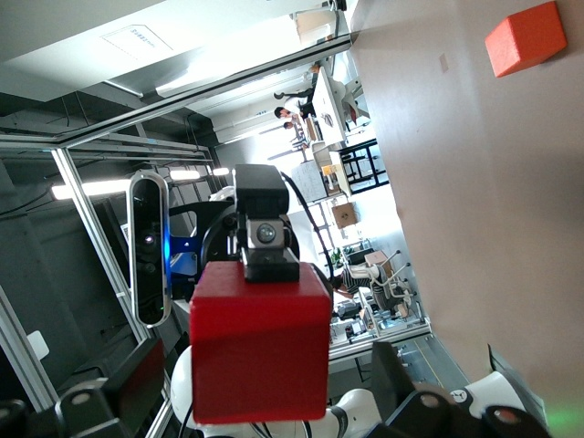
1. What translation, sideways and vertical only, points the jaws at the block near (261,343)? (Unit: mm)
1 mm left, 19 mm up
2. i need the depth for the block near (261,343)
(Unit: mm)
128 mm
